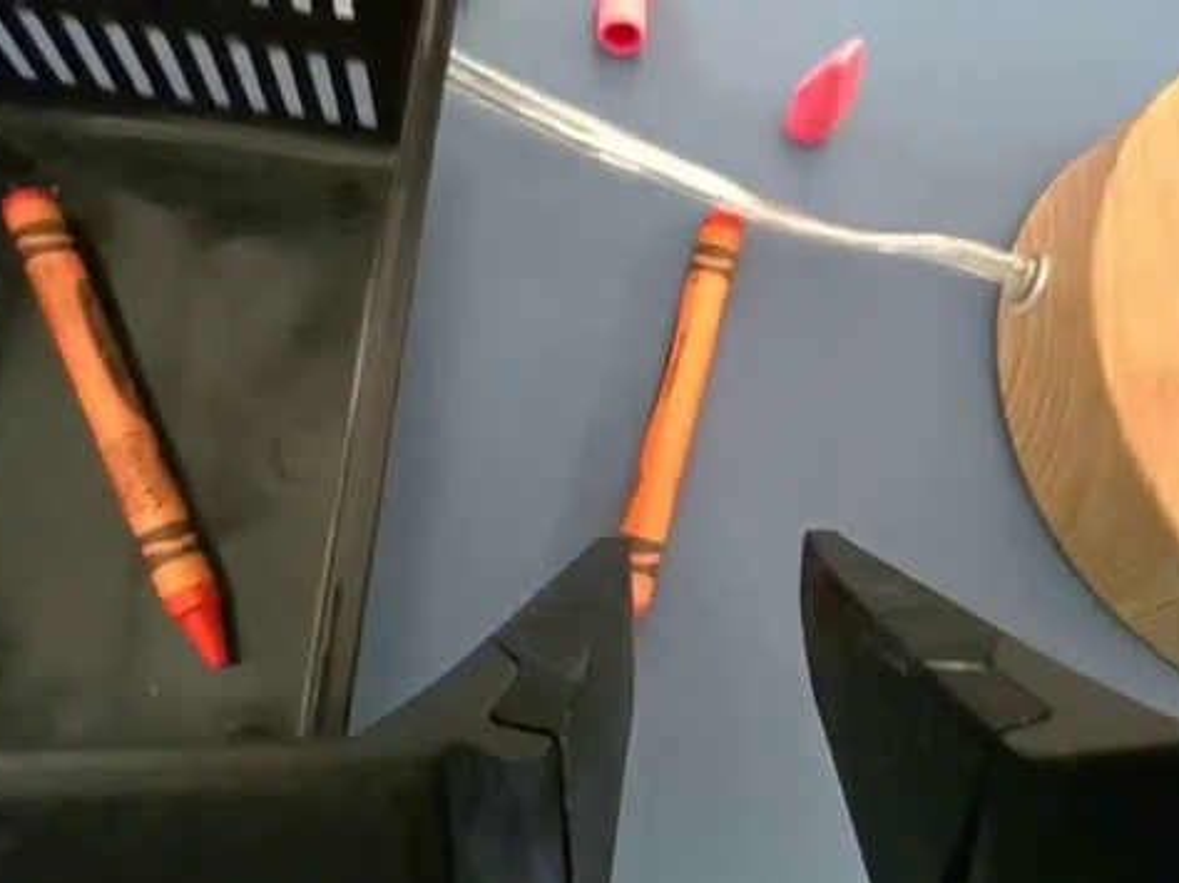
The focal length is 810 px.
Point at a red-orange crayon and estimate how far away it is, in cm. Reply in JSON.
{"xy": [105, 424], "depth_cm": 14.0}
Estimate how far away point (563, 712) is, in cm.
6.2
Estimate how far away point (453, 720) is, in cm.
6.1
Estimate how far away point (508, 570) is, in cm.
15.2
